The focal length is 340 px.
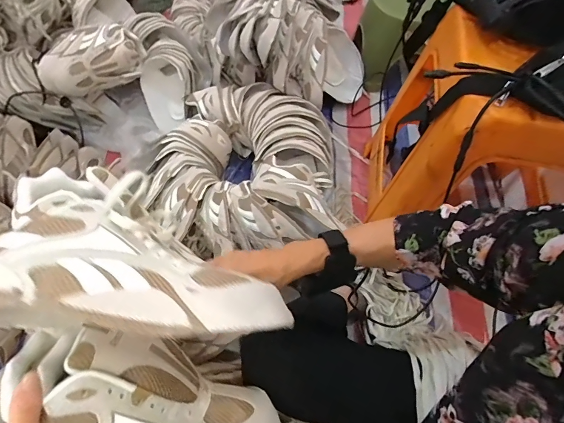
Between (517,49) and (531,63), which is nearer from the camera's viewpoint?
(531,63)

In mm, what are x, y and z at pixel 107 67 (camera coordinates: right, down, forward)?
(-419, -346, 810)

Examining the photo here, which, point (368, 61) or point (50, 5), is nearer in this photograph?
point (50, 5)

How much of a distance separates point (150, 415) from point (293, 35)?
799mm

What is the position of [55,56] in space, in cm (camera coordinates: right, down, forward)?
(-53.0, -36.2, 78.8)

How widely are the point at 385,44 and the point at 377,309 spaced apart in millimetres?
785

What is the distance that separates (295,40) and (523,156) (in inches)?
22.28

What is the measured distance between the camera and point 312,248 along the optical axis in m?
0.382

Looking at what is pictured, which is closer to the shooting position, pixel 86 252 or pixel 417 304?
pixel 86 252

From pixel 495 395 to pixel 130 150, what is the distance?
90.4 centimetres

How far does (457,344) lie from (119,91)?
101.9 cm

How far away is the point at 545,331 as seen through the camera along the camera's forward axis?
0.711ft

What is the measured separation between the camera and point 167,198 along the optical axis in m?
0.754

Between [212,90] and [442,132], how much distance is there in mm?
584

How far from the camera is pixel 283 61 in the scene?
805 mm

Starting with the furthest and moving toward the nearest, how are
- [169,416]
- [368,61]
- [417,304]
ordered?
1. [368,61]
2. [417,304]
3. [169,416]

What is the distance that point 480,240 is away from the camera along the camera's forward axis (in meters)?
0.304

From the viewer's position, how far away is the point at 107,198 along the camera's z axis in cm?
31.9

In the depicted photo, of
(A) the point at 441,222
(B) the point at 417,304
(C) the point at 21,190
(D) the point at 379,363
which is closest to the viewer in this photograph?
(A) the point at 441,222

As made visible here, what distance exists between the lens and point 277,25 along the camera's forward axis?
2.551ft

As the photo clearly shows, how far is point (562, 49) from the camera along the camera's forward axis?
1.351 ft

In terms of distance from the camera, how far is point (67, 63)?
0.780 m

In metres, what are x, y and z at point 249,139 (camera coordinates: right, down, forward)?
(-0.085, -0.186, 0.871)
